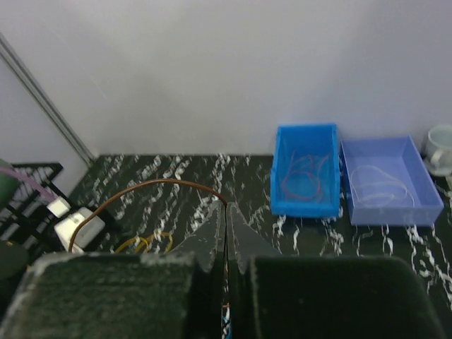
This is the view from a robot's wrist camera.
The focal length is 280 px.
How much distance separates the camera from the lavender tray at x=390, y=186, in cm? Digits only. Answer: 68.1
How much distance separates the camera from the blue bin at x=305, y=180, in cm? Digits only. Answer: 74.9
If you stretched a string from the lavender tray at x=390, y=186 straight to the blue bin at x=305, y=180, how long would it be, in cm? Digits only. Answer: 20.5
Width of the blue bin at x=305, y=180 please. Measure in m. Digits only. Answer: 0.151
